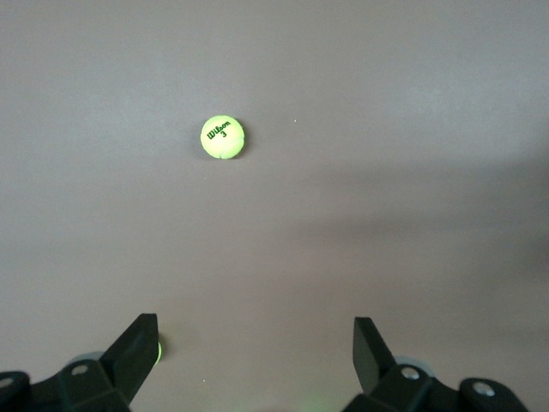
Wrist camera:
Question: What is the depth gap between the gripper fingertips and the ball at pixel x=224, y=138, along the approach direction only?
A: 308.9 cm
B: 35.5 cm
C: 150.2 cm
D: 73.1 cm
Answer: B

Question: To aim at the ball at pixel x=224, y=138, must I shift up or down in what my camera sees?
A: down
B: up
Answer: B

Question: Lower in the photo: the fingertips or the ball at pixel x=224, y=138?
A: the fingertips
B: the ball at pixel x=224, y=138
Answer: A

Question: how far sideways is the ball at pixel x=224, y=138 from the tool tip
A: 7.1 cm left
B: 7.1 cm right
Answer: A

